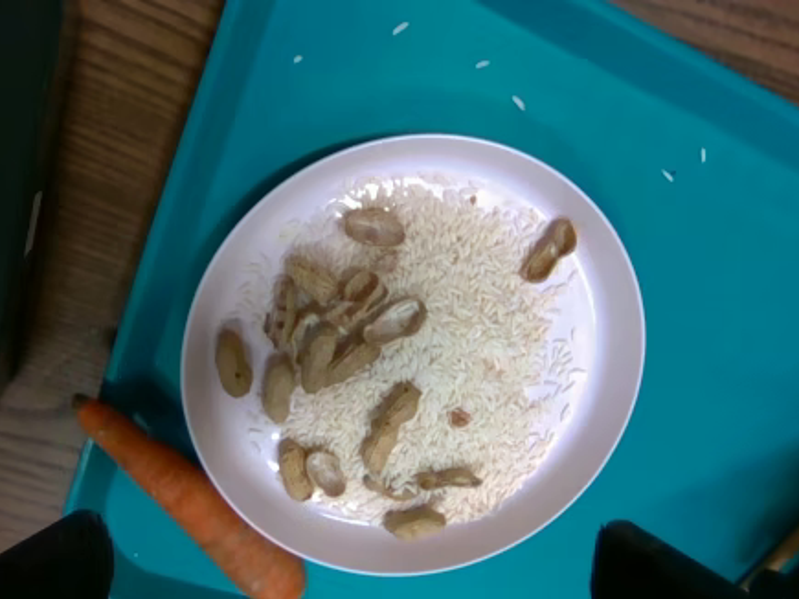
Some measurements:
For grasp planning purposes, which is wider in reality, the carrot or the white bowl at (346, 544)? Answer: the white bowl
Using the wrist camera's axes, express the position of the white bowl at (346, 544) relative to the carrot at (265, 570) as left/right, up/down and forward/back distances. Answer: right 3.3 cm / up 0.5 cm / forward 1.7 cm
